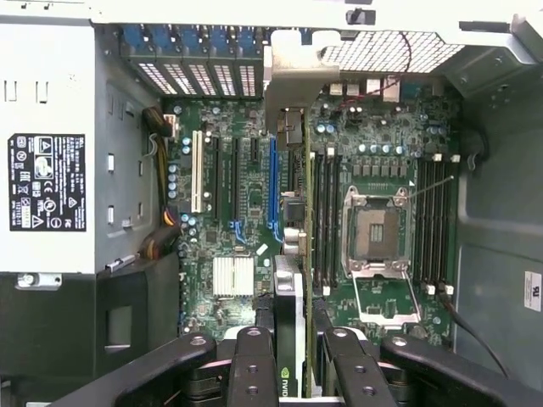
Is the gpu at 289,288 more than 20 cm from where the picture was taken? No.
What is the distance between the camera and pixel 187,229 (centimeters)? Depth: 36.5 cm.
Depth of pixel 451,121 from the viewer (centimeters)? I'd say 37.0 cm.
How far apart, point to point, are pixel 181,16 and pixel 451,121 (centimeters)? 30.5 cm or so.
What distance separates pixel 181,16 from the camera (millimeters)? 211 mm or so.
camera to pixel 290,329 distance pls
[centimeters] Maybe 12.8 cm.
